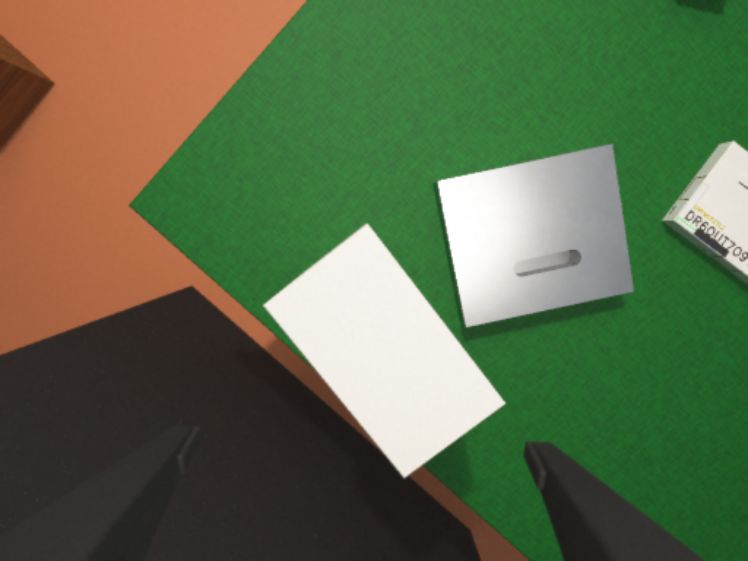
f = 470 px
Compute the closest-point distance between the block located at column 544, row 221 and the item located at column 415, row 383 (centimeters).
2
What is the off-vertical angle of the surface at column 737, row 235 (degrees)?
90
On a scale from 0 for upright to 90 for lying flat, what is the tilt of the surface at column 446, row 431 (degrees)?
90
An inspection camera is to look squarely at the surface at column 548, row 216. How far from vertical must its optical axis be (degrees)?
0
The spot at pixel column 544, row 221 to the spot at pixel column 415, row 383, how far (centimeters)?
27
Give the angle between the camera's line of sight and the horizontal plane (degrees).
83
